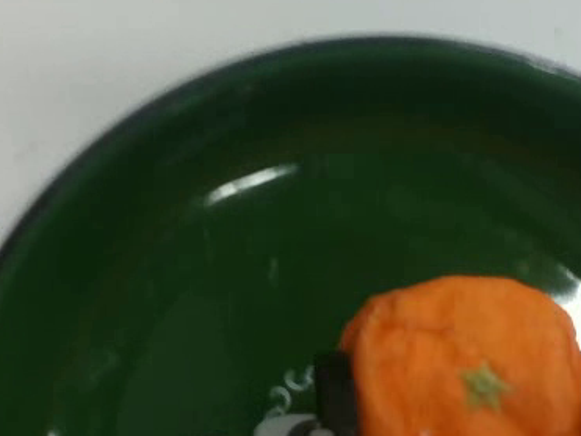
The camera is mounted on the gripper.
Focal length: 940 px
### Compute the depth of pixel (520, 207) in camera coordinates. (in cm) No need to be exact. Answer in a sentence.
It's roughly 27cm from the lens.

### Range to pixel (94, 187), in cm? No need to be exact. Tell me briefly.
Around 25cm.

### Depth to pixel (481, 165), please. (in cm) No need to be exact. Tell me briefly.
Looks like 27cm.

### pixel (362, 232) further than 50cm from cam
Nope.

